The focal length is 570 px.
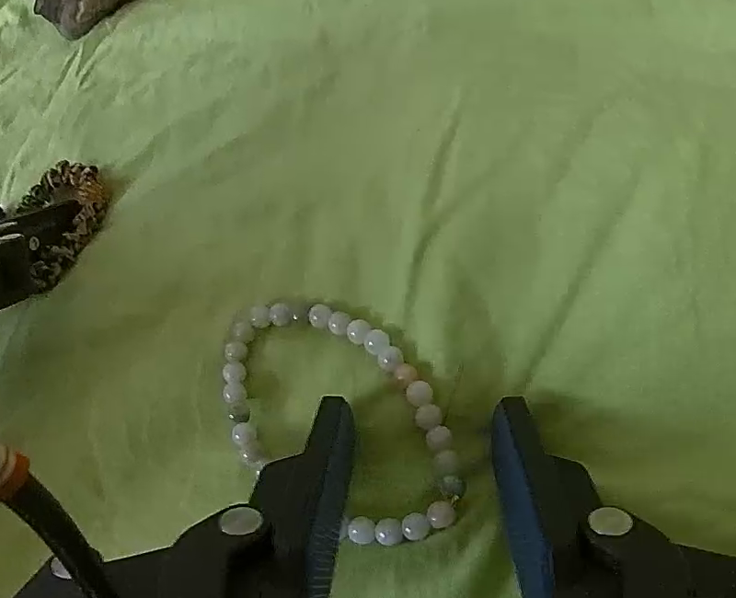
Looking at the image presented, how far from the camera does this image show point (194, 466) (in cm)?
12.8

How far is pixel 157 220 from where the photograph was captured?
182mm

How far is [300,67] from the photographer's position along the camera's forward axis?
20.5cm

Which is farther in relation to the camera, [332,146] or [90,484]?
[332,146]

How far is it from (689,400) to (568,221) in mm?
53

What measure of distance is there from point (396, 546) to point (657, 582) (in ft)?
0.18

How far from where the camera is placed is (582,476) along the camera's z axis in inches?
3.51

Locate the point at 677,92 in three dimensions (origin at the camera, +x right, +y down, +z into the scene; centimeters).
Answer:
(9.1, -6.1, 14.1)

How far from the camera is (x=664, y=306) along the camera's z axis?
11.2cm

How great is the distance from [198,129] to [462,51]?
102mm

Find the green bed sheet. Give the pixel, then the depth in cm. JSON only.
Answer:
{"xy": [659, 93], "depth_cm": 14.3}

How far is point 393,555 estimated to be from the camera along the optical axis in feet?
0.34

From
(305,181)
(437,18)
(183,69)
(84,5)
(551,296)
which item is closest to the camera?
(551,296)

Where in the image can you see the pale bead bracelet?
[419,393]

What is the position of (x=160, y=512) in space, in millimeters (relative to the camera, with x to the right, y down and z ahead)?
(-51, 52, 124)

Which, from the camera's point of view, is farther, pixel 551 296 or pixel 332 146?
pixel 332 146

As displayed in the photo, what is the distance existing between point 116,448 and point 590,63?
0.593 feet

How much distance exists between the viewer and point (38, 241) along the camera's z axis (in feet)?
0.59

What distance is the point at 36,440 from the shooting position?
0.15 metres
